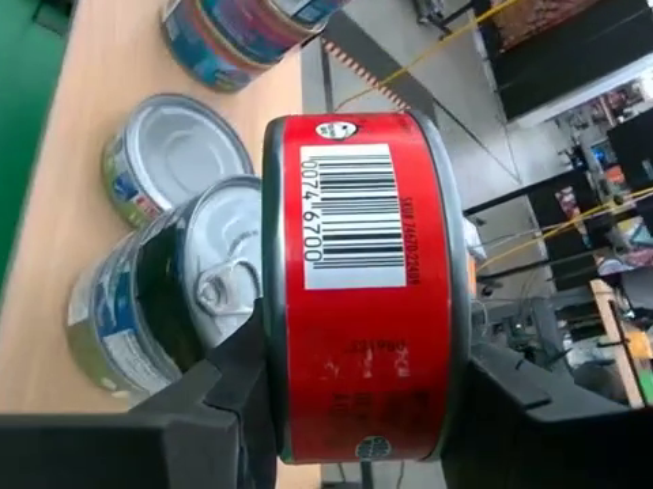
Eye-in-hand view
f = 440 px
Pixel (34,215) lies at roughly 0.20 meters from the camera.
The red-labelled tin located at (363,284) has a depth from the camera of 0.07 meters.
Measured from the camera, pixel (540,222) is 3.84 meters away.
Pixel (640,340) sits 2.35 meters from the camera.
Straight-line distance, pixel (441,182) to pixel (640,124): 3.20 meters.
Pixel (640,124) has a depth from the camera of 2.63 meters.
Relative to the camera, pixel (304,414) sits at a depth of 0.07 meters.
